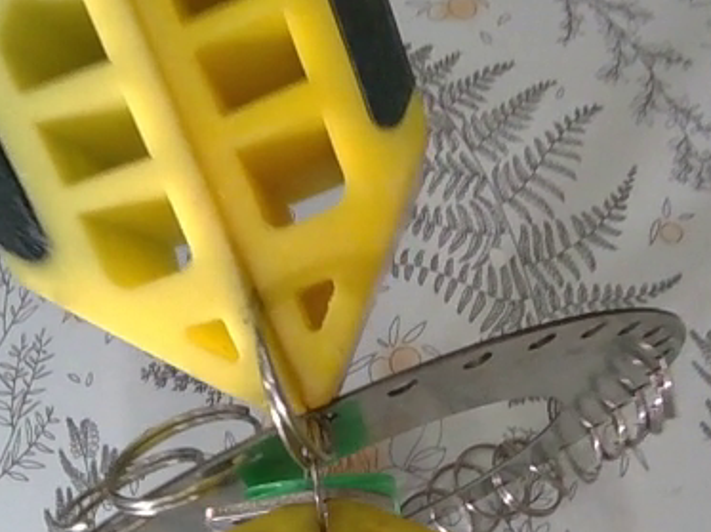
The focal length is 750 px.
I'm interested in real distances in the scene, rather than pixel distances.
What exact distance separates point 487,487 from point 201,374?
0.494ft

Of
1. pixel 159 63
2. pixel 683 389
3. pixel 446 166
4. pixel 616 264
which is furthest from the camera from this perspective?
pixel 446 166

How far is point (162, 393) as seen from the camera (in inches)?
9.56

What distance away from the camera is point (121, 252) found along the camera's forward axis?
8.7 centimetres

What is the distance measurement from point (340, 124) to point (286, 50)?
0.034 feet

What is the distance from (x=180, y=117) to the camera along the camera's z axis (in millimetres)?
79

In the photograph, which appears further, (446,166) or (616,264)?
(446,166)

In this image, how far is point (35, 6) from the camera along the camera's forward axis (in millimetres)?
77

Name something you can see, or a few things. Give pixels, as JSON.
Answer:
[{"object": "keyring", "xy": [538, 370]}]

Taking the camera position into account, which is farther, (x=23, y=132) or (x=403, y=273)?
(x=403, y=273)

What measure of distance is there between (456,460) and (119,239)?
16.2 centimetres

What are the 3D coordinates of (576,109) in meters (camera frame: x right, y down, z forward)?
(0.082, -0.058, 0.280)

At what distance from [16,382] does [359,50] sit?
0.21 m

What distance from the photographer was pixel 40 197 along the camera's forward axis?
0.08 metres

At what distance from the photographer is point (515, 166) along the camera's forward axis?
0.27 m

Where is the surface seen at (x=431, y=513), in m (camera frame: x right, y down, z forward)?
(0.022, 0.072, 0.217)

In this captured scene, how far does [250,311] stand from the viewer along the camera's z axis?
85mm

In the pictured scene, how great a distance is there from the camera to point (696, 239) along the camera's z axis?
0.828 feet
